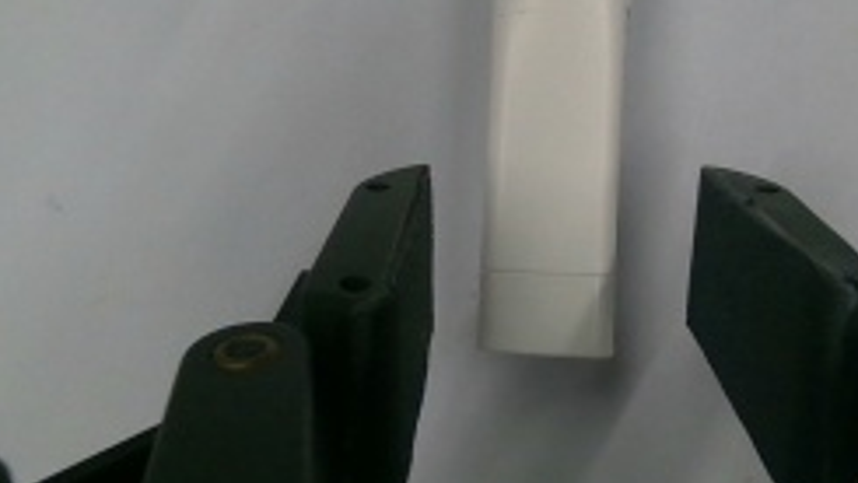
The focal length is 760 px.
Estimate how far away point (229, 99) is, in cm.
13.8
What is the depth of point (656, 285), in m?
0.129
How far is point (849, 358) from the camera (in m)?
0.075
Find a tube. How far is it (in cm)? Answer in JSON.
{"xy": [562, 131], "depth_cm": 11.3}
